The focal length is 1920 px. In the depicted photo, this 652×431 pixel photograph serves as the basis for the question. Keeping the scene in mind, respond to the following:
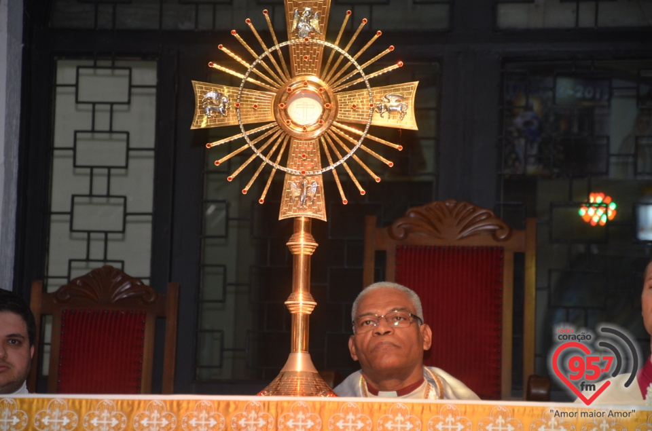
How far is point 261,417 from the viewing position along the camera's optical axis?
4.00 metres

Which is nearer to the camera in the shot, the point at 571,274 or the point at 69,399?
the point at 69,399

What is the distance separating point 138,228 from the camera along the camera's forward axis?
30.1 ft

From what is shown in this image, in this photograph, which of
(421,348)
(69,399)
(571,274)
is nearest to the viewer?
(69,399)

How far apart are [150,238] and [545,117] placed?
1956mm

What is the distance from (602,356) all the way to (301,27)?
159 cm

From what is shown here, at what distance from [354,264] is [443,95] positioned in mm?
896

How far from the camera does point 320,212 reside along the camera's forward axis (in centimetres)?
540

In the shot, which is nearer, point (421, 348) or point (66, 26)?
point (421, 348)

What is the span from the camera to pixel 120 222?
919cm

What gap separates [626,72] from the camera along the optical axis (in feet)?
29.2

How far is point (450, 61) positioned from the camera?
9023mm

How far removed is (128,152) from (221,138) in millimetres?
453

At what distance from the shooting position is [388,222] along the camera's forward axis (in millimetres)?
8969

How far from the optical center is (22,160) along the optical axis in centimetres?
909

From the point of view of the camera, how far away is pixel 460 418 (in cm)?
391

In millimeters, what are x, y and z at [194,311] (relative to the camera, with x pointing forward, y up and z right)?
(8906, -444, -609)

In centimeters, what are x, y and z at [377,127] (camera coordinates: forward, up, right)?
(912, 42, 25)

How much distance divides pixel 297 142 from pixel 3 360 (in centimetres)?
114

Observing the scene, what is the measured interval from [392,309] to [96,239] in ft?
10.7

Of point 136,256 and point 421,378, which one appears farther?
point 136,256

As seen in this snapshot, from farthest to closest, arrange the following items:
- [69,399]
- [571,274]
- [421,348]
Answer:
[571,274], [421,348], [69,399]

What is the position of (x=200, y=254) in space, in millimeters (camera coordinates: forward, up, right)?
(9070, -183, -592)
